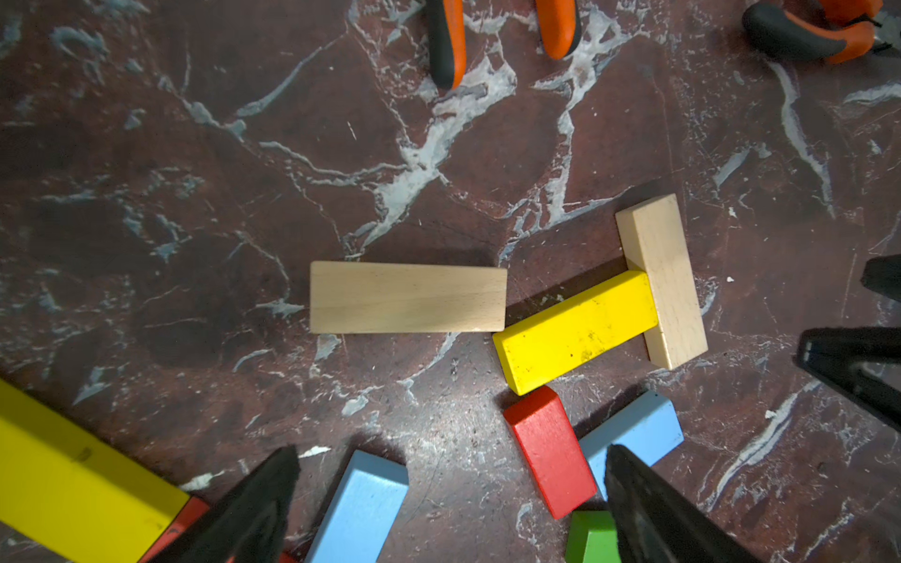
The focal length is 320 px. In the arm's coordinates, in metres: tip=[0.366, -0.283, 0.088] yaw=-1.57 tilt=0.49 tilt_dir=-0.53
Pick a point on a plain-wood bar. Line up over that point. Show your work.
Plain-wood bar: pixel (408, 297)
Spot straight below the gripper: (415, 378)
Error right in the image ~ -0.005 m
Error up in the image ~ 0.042 m
Image right, in the arm's axes = (cos(yaw), sin(yaw)) = (cos(-1.57), sin(-1.57)) = (0.001, -1.000)
Image up, in the arm's axes = (-sin(yaw), cos(yaw)) = (1.000, 0.001)
Move = error right * image right + error up * image up = -0.005 * (0.001, -1.000) + 0.042 * (1.000, 0.001) = (0.042, 0.005) m
Goal = tip + move = (0.366, -0.283) + (0.042, 0.005) = (0.408, -0.278) m
Length of the move = sqrt(0.042**2 + 0.005**2) = 0.042 m
Lined up before the move (within 0.02 m)? 0.042 >= 0.02, so no
